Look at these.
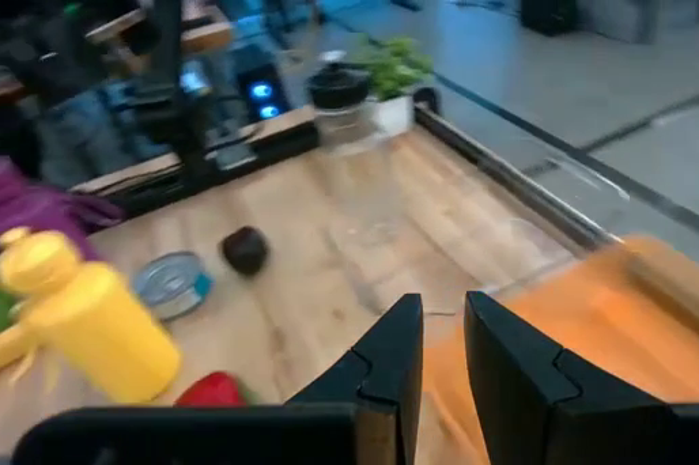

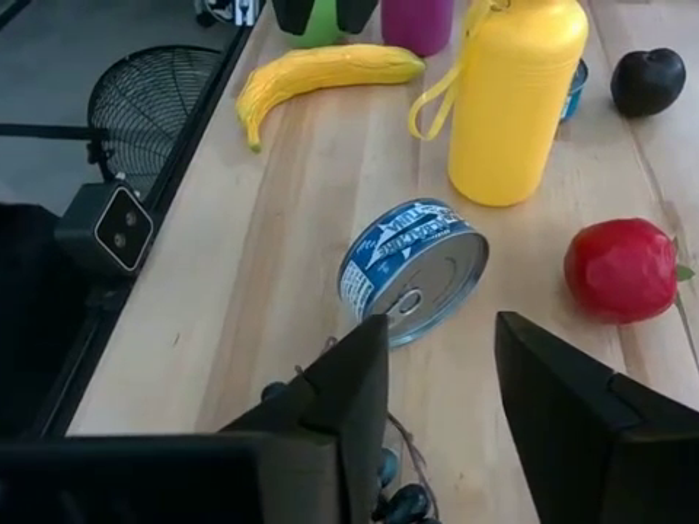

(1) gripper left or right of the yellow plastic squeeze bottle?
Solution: left
